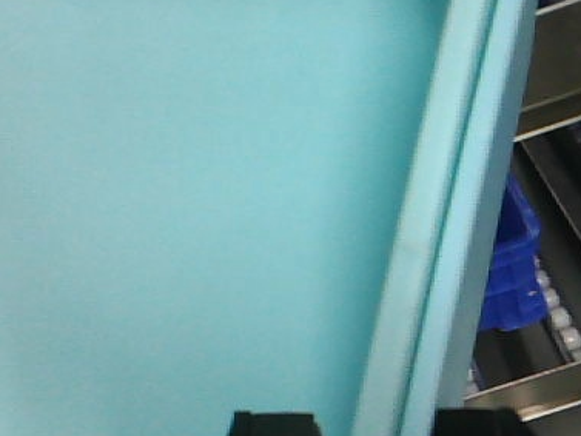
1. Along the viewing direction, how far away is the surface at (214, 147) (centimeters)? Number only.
20.1
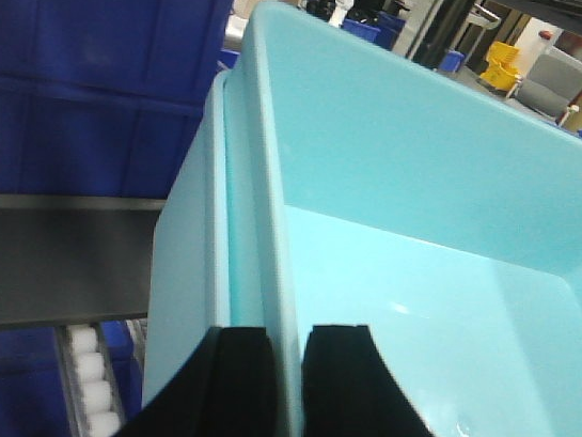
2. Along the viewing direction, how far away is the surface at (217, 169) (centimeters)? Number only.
16.9
